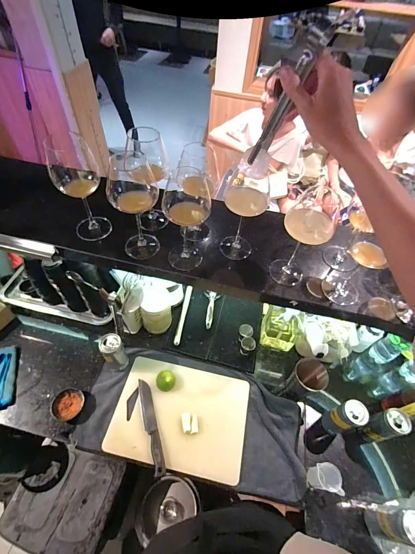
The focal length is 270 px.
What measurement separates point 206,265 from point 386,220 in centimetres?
46.7

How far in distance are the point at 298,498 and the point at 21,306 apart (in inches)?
36.82

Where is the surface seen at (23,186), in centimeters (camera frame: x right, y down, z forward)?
(-47.8, -23.6, 69.9)

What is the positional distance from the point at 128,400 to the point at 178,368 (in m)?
0.155

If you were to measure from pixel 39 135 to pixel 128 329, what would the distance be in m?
2.015

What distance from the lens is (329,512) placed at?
60.4 cm

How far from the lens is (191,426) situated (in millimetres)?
677

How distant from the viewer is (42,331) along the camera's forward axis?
0.833 metres

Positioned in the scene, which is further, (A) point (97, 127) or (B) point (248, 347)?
(A) point (97, 127)

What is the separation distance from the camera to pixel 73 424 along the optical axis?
0.686m

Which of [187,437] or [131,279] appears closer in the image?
[187,437]

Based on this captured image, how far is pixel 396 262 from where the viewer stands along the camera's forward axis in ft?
1.051

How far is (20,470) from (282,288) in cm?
104.1

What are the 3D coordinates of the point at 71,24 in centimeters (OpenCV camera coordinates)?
(-82.3, -153.2, 162.9)

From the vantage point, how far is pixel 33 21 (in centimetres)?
145.2

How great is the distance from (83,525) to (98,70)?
105.55 inches

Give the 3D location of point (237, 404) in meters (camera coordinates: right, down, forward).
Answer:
(0.082, 0.343, 0.725)

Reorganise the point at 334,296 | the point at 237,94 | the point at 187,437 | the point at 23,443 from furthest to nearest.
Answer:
1. the point at 237,94
2. the point at 23,443
3. the point at 187,437
4. the point at 334,296

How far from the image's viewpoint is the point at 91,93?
1934 millimetres

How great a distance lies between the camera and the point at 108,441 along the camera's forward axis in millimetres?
656

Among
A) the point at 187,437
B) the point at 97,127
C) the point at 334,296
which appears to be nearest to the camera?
the point at 334,296

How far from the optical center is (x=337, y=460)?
2.182 ft
